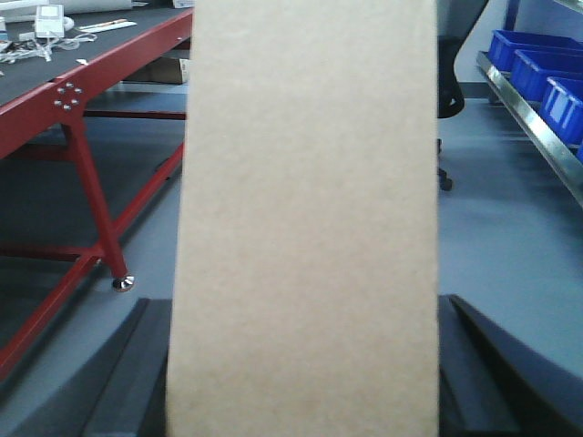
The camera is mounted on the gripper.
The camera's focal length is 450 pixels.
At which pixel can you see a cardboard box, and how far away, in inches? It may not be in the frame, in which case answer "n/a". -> <305, 182>, 3.1 inches
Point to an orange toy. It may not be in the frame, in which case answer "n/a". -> n/a
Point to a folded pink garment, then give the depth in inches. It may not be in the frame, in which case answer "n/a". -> n/a
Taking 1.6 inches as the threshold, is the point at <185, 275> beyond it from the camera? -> Yes.
